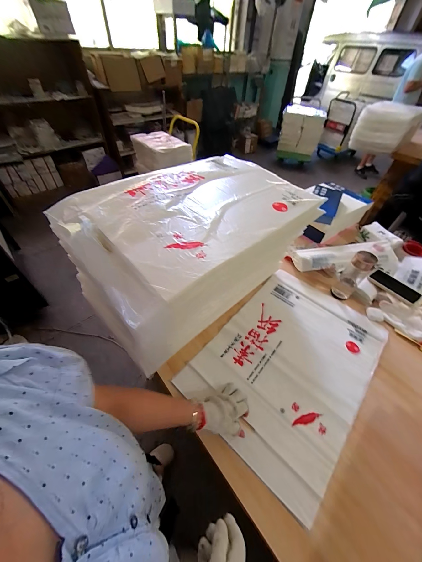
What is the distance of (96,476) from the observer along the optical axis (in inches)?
8.99

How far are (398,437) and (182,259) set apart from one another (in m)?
0.656

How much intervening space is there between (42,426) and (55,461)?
36mm

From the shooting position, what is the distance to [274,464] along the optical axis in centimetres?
47.7

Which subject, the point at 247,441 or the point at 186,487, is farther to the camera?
the point at 186,487

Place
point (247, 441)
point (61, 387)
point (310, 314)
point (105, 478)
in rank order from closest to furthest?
point (105, 478) < point (61, 387) < point (247, 441) < point (310, 314)

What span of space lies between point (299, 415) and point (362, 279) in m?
0.525

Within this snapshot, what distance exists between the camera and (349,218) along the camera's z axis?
1000mm

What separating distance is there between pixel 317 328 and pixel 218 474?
2.664 feet

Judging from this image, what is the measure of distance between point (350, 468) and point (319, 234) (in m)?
0.804

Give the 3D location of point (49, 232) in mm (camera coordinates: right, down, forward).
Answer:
(-1555, -470, 2079)

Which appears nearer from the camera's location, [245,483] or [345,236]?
[245,483]

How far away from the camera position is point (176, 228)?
0.455 meters

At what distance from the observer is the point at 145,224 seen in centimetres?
44.8

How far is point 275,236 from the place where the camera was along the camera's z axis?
1.636 ft

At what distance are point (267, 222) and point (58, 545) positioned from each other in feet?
1.794

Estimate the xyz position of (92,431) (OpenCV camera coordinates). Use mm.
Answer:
(-146, 185, 265)

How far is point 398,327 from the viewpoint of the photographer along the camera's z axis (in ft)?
2.336

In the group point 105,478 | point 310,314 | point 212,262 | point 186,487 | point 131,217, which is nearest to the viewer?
point 105,478

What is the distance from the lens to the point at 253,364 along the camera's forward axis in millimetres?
620

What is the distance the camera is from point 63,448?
0.224 m

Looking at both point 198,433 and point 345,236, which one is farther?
point 345,236

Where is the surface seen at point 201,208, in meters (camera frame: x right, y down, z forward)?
(-0.022, -0.173, 0.511)
